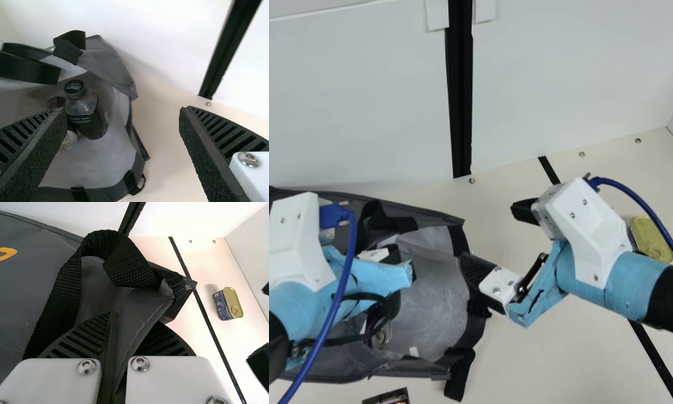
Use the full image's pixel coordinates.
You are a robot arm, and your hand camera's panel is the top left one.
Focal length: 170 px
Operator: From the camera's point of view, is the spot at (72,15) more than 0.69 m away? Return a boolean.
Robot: false
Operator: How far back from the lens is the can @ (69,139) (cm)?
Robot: 35.0 cm
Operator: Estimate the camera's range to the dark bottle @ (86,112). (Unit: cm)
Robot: 31.8 cm
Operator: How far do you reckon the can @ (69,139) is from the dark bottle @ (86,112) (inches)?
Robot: 3.2 in
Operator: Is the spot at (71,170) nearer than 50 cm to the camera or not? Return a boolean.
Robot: true
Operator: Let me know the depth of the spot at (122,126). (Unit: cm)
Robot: 42.8 cm
